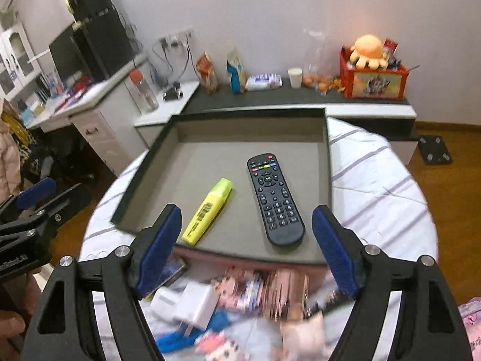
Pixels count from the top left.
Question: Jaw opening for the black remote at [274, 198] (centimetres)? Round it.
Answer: 4 centimetres

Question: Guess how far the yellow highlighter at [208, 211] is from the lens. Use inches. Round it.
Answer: 11 inches

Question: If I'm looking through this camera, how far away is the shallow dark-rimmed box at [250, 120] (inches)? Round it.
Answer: 14 inches

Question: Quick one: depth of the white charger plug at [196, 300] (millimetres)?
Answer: 187 millimetres

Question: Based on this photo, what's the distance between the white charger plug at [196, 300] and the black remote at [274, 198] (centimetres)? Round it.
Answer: 16 centimetres

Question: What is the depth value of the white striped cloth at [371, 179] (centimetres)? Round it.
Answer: 27 centimetres

